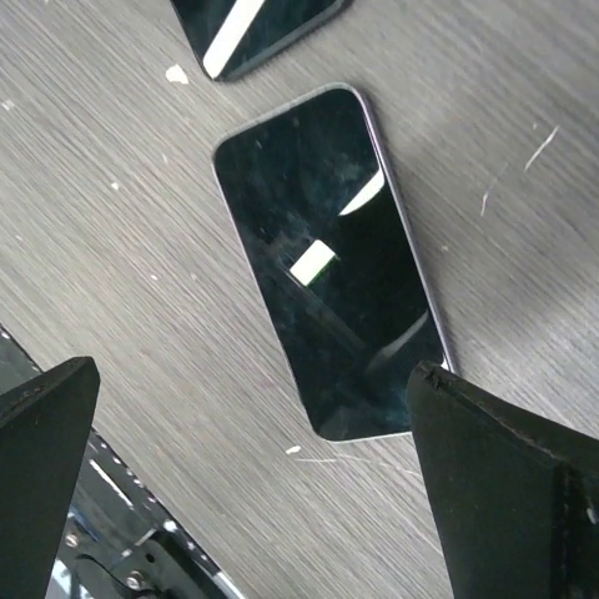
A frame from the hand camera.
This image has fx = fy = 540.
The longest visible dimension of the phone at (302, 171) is 14.6 cm.
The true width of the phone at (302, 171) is 6.9 cm.
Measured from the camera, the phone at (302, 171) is 22.1 cm away.
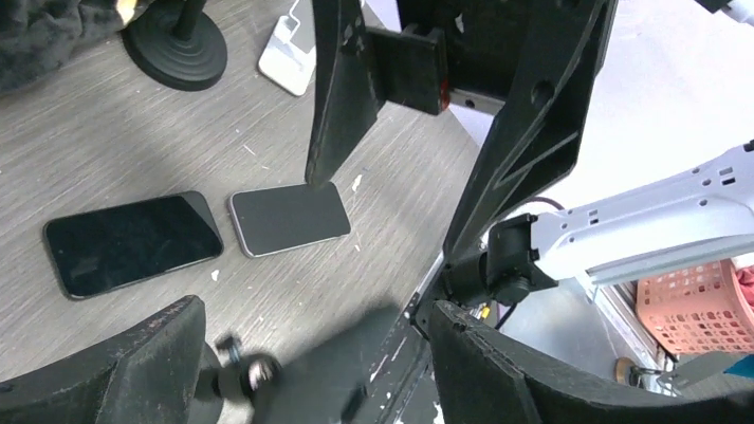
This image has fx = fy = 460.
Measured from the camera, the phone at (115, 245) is 39.5 cm away.
